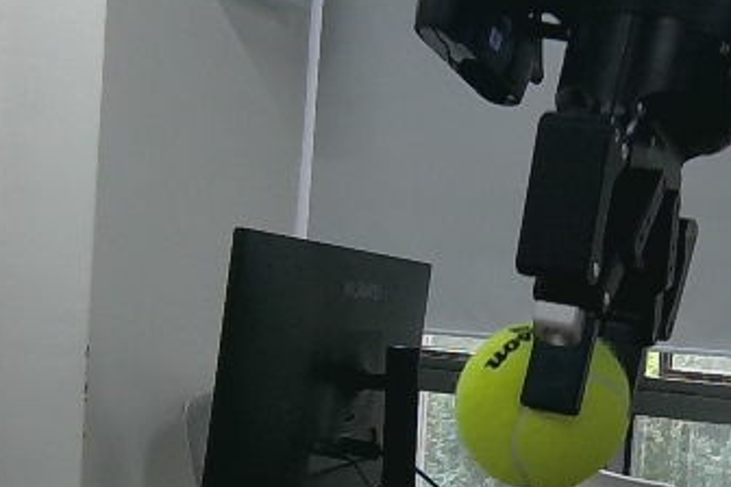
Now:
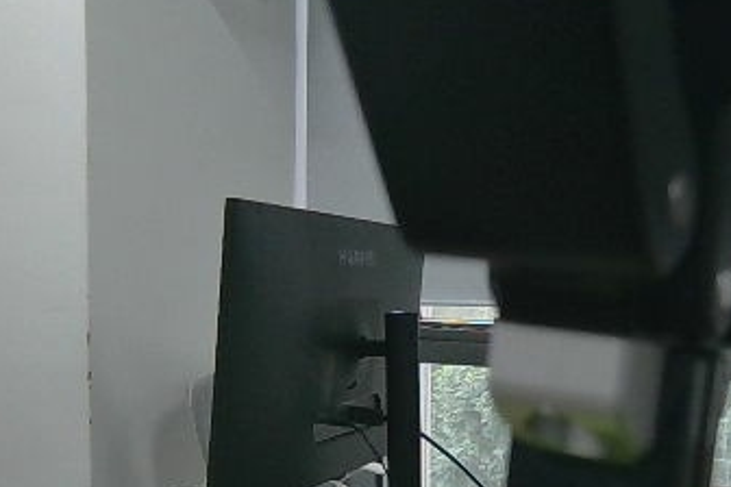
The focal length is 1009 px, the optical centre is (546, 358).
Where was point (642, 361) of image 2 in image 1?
moved
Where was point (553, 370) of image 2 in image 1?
moved
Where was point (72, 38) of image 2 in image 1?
[90, 52]
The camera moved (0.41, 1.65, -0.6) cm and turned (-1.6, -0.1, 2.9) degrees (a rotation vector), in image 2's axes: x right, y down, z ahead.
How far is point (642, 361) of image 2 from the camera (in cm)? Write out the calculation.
Match in image 1: it moved, so can't triangulate
Estimated depth ≈ 14.8 cm
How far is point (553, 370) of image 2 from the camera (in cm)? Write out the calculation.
Match in image 1: it moved, so can't triangulate
Estimated depth ≈ 15.0 cm
